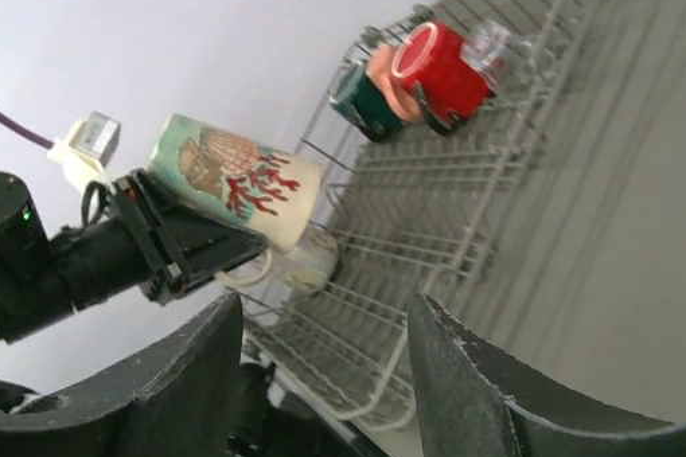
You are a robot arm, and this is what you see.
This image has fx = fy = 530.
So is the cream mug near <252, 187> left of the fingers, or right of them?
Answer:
left
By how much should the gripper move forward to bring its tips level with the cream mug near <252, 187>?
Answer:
~23.0 cm
